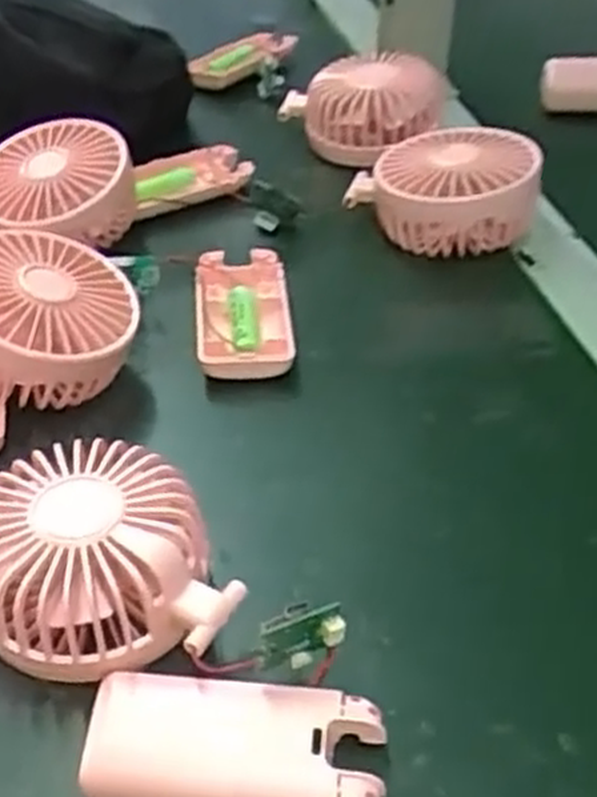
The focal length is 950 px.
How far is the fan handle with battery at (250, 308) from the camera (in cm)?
48.7
